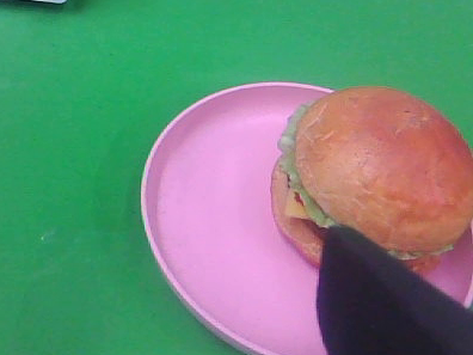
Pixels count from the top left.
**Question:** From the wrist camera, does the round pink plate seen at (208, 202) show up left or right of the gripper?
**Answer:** right

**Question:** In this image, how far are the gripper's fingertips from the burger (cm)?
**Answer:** 22.5 cm

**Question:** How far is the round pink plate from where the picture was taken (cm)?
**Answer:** 40.3 cm

